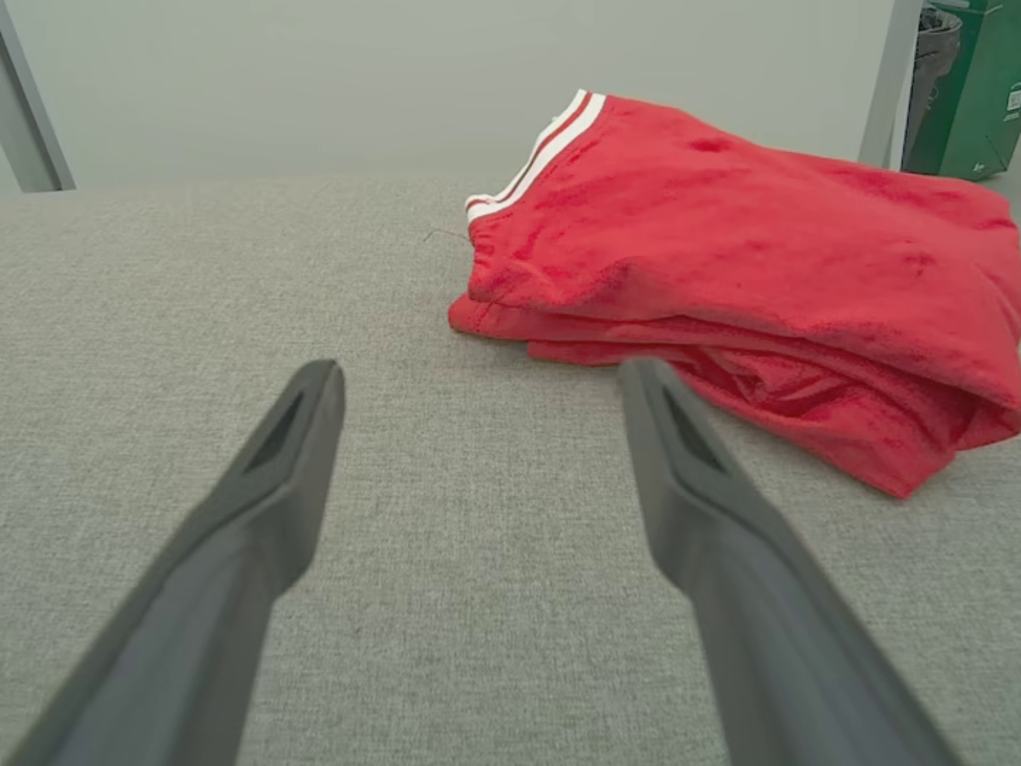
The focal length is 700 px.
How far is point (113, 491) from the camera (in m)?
0.244
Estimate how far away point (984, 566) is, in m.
0.204
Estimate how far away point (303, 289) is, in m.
0.333
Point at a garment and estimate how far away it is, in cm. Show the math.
Position in the image: (755, 255)
Edges: (470, 224), (1020, 361)
Size in the image = sqrt((1020 - 470)^2 + (361 - 224)^2) = 567 px
Real size ≈ 18.7 cm
Distance from the camera = focal length * real size / size in the image = 700 * 18.7 / 567 = 23.1 cm
